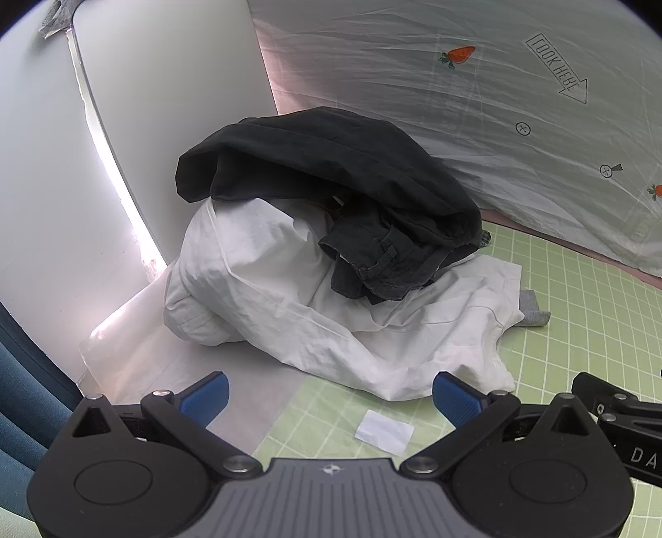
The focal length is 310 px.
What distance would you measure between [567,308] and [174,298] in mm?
591

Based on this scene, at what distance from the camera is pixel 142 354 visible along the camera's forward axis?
0.428 meters

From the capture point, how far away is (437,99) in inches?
18.54

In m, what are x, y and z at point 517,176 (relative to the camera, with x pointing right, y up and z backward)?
(0.384, 0.257, -0.508)

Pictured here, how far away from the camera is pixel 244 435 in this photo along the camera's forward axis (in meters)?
0.333

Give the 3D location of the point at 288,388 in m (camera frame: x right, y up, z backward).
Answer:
(-0.051, -0.106, -0.370)

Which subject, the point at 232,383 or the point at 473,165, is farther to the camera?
the point at 473,165

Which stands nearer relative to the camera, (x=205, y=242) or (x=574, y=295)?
(x=205, y=242)

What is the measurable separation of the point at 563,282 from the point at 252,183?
0.538 meters

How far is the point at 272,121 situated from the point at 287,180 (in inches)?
3.21

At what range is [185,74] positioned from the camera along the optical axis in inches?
14.96

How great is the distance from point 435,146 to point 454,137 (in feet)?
0.150

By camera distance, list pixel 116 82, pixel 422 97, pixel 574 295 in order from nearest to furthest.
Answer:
pixel 116 82 < pixel 574 295 < pixel 422 97

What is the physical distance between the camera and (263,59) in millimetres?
511

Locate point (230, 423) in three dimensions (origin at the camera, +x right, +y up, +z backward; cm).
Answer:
(-12.2, -14.8, -34.5)

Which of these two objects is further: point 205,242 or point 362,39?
point 362,39

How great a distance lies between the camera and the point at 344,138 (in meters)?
0.328

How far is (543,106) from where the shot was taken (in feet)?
1.206

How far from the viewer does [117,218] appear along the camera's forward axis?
408 mm

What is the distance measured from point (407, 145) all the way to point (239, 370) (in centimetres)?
36.7

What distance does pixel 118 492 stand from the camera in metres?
0.043

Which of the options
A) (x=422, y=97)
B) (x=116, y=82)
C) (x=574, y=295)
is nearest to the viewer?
(x=116, y=82)

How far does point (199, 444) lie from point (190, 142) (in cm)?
53.6
